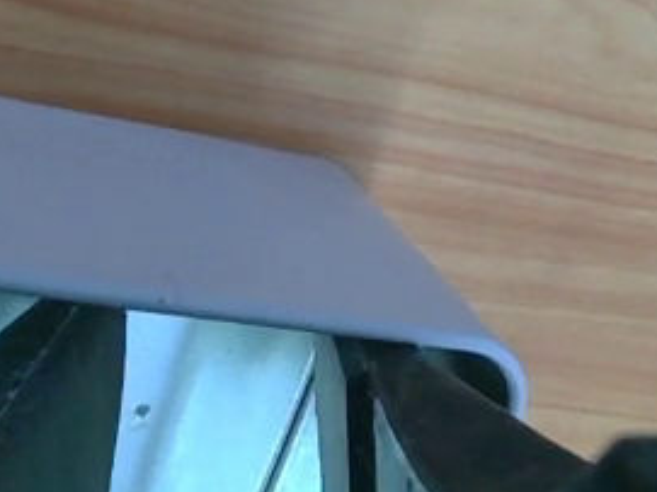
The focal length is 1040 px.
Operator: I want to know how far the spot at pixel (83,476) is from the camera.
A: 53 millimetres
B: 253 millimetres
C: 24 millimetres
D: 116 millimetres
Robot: D
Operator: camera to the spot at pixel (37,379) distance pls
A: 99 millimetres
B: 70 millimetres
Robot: A
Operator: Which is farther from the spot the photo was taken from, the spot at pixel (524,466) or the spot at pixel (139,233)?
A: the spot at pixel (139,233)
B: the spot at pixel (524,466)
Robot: A
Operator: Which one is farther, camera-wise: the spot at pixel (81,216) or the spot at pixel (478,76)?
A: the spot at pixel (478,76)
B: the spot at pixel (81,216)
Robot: A
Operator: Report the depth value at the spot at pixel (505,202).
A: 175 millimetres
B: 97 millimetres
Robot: A
